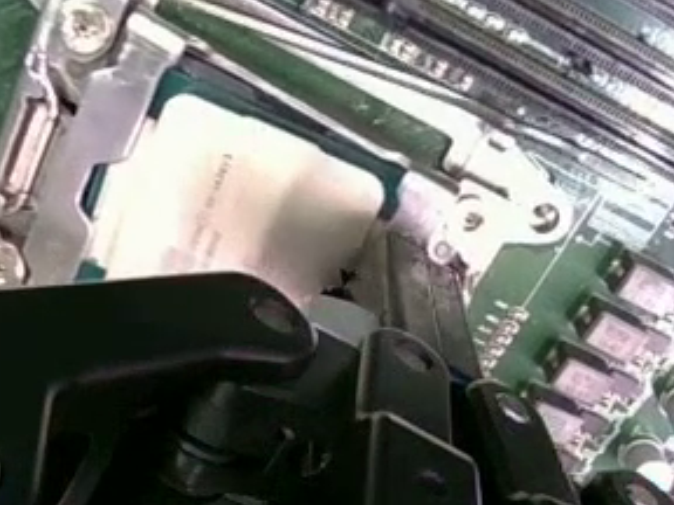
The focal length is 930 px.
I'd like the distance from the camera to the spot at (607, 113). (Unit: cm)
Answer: 15.6 centimetres.
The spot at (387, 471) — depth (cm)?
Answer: About 9.1 centimetres.
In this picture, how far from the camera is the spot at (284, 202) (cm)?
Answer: I'd say 15.6 centimetres.
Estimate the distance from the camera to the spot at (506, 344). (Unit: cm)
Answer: It's about 17.5 centimetres away.
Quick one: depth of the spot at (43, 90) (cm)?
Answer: About 15.3 centimetres from the camera.
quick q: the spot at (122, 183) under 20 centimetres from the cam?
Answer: yep
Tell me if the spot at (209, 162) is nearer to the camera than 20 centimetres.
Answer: yep
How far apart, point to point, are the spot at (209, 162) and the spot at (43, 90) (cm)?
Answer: Close to 2.9 centimetres.
